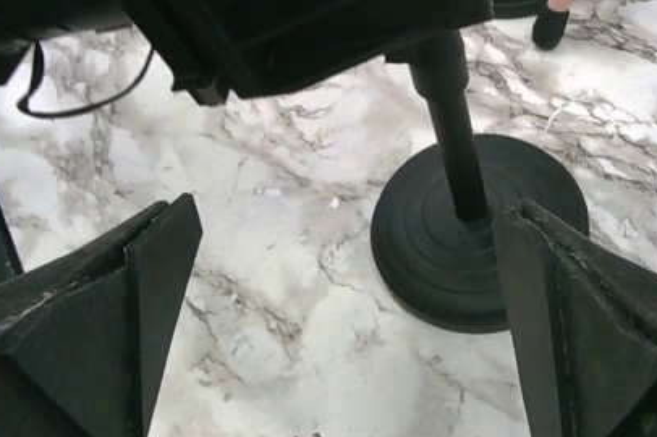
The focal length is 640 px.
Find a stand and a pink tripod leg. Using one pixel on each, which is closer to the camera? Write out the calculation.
Stand: at (434, 212), depth ≈ 33.3 cm
Pink tripod leg: at (552, 21), depth ≈ 39.2 cm
Compare the depths: 33.3 < 39.2
Answer: stand
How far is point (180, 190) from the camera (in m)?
0.411
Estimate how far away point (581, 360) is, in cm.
9.4
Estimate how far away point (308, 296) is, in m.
0.338
